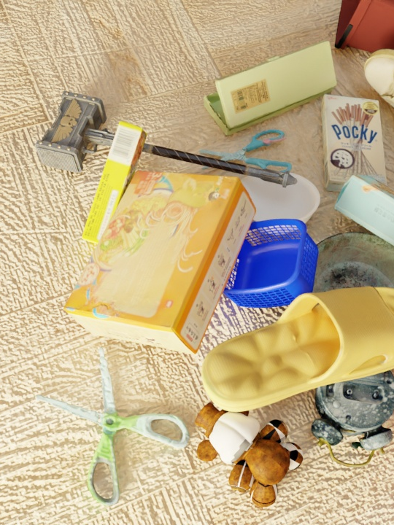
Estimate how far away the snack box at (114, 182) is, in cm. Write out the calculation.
Opposite edges: (134, 124), (89, 242)
Actual size across the line of sight: about 15.0 cm
Apparent size = sqrt((134 - 89)^2 + (242 - 124)^2) = 126 px
Focal length: about 670 px
Distance = focal length * actual size / apparent size = 670 * 15.0 / 126 = 79.8 cm
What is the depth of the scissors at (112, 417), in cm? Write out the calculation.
Opposite edges: (36, 395), (117, 501)
Actual size across the line of sight: about 14.3 cm
Apparent size = sqrt((117 - 36)^2 + (501 - 395)^2) = 133 px
Distance = focal length * actual size / apparent size = 670 * 14.3 / 133 = 72.0 cm
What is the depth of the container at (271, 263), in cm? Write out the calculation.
Opposite edges: (226, 284), (313, 284)
Actual size across the line of sight: about 10.2 cm
Apparent size = 313 - 226 = 87 px
Distance = focal length * actual size / apparent size = 670 * 10.2 / 87 = 78.6 cm
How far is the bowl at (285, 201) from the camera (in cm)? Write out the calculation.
Opposite edges: (249, 194), (320, 194)
Actual size across the line of sight: about 9.0 cm
Apparent size = 320 - 249 = 71 px
Distance = focal length * actual size / apparent size = 670 * 9.0 / 71 = 84.9 cm
